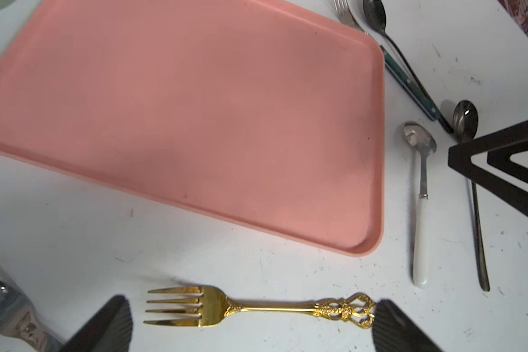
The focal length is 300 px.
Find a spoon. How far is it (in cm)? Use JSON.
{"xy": [419, 138], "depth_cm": 36.9}
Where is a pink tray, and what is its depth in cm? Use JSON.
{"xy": [168, 86], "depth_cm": 30.9}
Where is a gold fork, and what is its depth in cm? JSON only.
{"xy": [210, 306], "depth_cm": 24.1}
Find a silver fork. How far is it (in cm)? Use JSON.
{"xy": [1, 303], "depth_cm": 21.0}
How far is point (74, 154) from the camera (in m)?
0.260
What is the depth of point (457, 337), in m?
0.285
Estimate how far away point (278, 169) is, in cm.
30.4
